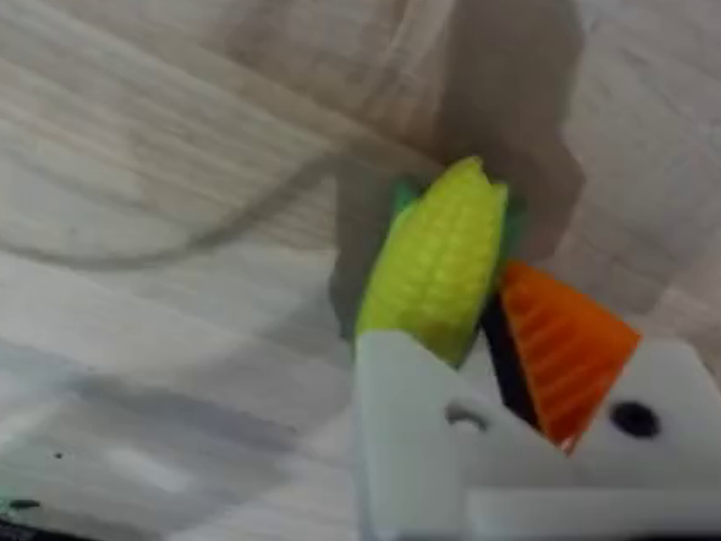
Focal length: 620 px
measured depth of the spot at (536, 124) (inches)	6.7
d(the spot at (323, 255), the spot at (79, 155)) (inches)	3.0
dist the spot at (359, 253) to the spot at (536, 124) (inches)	2.5
